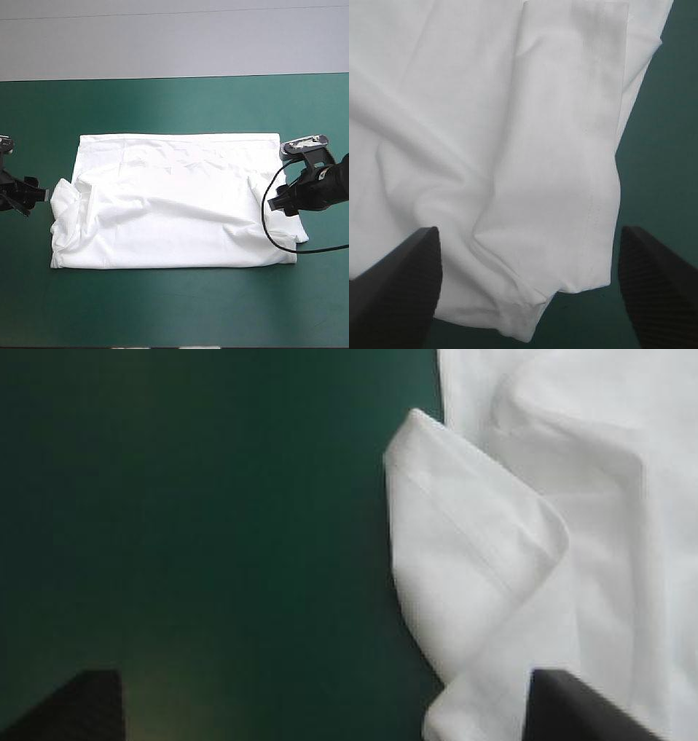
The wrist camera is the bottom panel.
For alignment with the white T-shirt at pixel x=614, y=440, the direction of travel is right.
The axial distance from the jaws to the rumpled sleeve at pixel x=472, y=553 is 16.9 cm.
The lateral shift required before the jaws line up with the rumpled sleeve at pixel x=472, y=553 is 6.2 cm right.
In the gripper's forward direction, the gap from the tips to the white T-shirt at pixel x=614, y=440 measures 18.7 cm.
